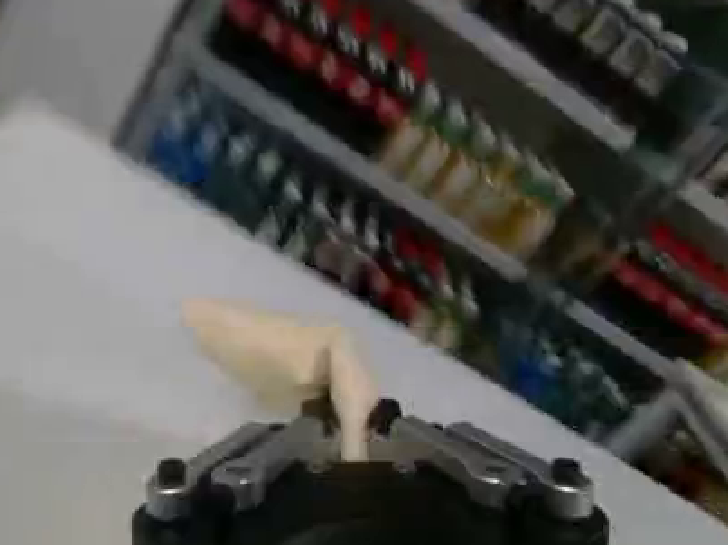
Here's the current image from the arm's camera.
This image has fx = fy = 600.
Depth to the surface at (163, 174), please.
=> 1.291 m
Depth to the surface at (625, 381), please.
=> 1.639 m
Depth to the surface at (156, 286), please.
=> 0.412 m
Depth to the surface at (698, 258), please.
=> 1.517 m
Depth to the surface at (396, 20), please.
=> 1.474 m
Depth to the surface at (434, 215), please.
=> 1.339 m
